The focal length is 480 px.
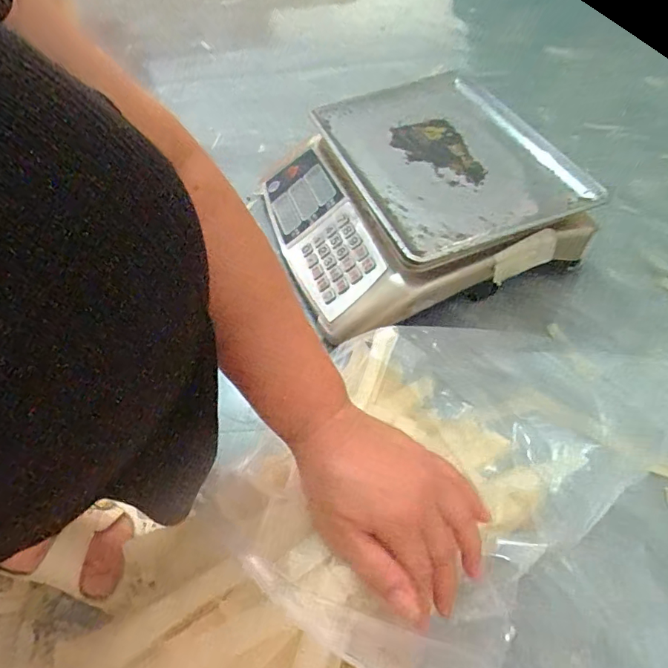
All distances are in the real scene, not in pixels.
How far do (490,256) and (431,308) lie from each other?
0.278ft

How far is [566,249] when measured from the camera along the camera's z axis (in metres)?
0.569

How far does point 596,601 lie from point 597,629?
0.82 inches

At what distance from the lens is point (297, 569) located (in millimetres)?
296

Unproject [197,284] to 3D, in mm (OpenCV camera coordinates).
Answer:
(-60, -22, 213)

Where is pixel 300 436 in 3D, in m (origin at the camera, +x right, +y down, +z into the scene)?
(-0.022, 0.067, 0.319)

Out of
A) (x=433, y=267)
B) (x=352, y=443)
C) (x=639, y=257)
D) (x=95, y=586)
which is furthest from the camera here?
(x=639, y=257)

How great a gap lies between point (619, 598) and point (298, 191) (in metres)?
0.589

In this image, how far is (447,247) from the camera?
1.707 ft

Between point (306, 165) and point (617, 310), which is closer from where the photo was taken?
point (617, 310)

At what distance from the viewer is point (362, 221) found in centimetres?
59.0

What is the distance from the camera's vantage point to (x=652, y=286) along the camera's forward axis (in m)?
0.596

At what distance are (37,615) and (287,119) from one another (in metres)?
0.775

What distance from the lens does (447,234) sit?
520 millimetres

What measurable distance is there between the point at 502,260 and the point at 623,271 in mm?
194

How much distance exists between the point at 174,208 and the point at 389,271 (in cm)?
37.5

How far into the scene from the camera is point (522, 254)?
552 millimetres

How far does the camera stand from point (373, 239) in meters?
0.571

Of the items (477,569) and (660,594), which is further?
(660,594)

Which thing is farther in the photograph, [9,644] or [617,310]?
[617,310]

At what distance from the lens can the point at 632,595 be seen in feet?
1.353

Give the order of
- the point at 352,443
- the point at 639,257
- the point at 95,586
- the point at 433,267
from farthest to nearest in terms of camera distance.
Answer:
the point at 639,257
the point at 433,267
the point at 95,586
the point at 352,443

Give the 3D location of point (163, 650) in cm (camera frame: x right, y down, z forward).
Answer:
(-9.4, 17.5, 26.7)
